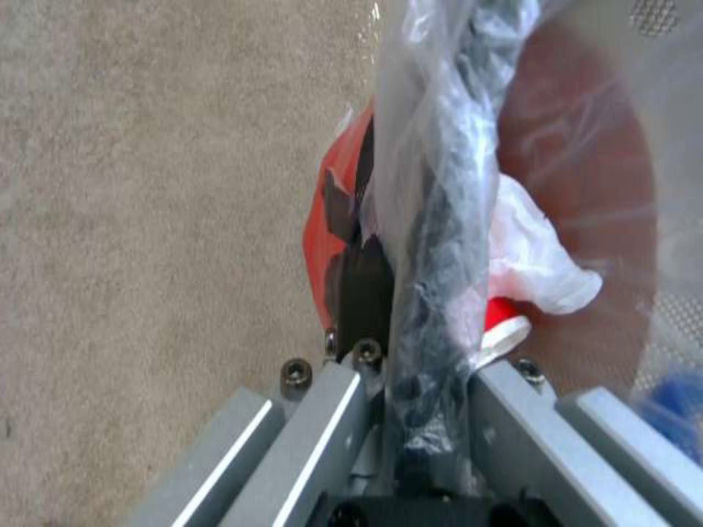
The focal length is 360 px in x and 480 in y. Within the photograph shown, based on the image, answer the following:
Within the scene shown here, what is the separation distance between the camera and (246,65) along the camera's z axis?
0.43 metres

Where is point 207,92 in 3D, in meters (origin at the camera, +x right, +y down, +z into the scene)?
(-0.167, -0.147, 0.415)

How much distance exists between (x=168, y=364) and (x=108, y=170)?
0.17m

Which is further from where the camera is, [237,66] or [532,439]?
[237,66]

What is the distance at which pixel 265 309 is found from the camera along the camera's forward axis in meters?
0.41

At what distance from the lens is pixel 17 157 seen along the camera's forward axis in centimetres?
35.0

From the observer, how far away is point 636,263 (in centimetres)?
20.0

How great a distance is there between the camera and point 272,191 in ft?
1.40

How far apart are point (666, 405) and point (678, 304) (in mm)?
40

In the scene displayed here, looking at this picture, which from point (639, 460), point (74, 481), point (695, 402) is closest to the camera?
point (639, 460)

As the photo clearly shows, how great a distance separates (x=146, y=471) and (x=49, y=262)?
0.18 m

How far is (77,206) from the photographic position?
1.189 ft

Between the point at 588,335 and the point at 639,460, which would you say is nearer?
the point at 639,460

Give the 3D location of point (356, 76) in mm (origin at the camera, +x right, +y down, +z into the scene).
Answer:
(8, -185, 479)

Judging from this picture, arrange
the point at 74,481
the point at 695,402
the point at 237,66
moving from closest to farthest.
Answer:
the point at 695,402 → the point at 74,481 → the point at 237,66

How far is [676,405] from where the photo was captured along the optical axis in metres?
0.18

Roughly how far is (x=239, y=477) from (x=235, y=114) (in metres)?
0.40

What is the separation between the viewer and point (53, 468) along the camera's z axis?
1.100 feet

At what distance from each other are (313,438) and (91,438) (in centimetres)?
38.4

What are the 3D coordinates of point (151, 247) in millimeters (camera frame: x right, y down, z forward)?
(-214, -10, 381)

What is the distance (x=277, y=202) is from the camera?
42.9cm

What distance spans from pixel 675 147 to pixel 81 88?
1.633 feet

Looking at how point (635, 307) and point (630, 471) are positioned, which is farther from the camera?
point (635, 307)
